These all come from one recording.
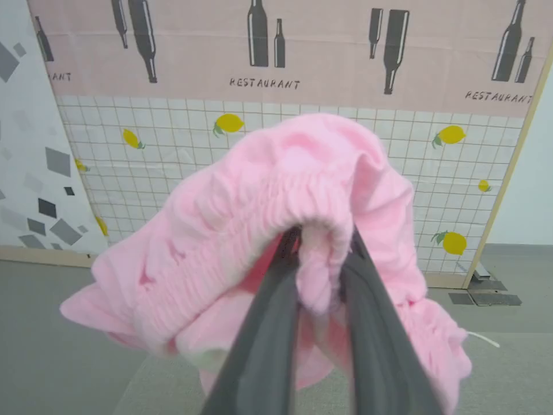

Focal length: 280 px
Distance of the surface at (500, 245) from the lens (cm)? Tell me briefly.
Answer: Somewhere near 102.8cm.
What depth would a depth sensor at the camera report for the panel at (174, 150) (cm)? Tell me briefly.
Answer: Depth: 82.4cm.
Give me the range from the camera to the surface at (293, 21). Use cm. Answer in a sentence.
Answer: The camera is 62.1cm from the surface at (293, 21).
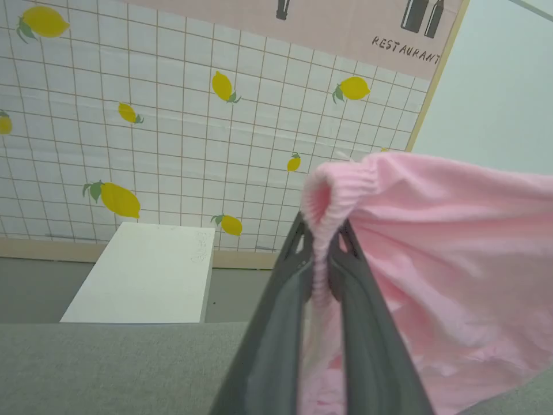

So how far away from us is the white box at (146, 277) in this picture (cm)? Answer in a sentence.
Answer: Its depth is about 60.3cm.
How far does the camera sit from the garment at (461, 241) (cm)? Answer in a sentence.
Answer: I'd say 13.3cm.
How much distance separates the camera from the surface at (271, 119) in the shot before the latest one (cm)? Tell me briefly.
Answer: Depth: 74.2cm.
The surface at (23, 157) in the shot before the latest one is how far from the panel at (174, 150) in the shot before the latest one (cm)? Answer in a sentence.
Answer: My estimate is 46.7cm.
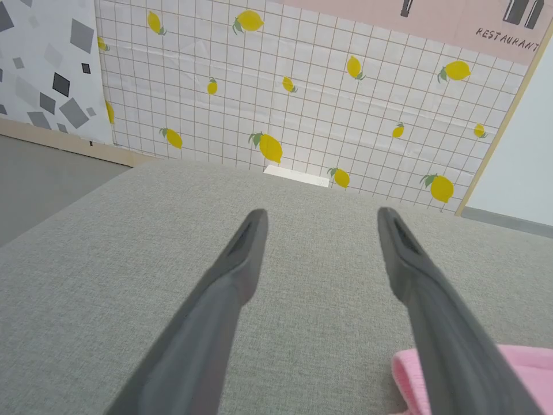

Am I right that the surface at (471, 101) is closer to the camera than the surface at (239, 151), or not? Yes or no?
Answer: yes
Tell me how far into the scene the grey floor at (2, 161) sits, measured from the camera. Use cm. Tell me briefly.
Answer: 105.8cm.
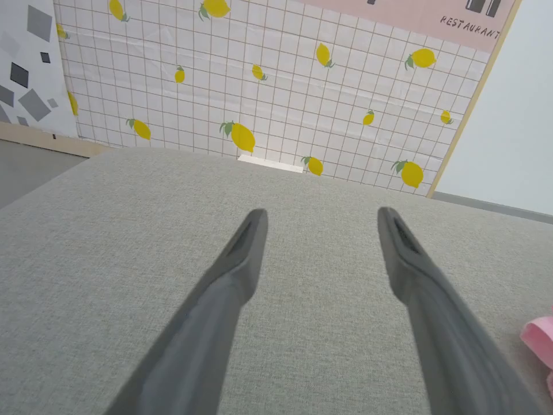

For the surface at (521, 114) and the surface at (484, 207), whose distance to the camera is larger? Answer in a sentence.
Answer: The surface at (484, 207) is the more distant one.
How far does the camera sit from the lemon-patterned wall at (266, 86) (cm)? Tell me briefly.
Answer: Somewhere near 85.5cm.
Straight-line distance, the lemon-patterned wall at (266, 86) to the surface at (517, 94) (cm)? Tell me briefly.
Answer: Estimated: 88.3cm.
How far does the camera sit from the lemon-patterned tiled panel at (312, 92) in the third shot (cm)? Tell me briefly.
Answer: 83.0cm.
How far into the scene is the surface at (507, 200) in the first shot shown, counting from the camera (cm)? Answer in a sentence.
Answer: Its depth is about 92.8cm.
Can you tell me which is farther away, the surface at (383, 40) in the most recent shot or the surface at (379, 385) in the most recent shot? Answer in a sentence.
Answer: The surface at (383, 40) in the most recent shot is further away.
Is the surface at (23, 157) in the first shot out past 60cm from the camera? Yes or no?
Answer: yes
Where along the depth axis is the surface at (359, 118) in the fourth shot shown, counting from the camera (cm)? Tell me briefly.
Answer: Approximately 85.8cm.
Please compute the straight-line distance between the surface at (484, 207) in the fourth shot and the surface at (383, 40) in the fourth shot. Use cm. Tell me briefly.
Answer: 84.5cm
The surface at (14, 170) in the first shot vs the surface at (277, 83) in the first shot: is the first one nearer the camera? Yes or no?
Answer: no
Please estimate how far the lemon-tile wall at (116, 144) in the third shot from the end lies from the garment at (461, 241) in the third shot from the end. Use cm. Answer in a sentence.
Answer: My estimate is 67.8cm.
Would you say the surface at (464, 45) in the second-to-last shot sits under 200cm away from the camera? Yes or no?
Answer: yes
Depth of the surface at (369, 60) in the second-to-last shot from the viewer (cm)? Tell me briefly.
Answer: 75.2cm.
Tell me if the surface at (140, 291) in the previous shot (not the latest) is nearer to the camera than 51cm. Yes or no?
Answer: yes
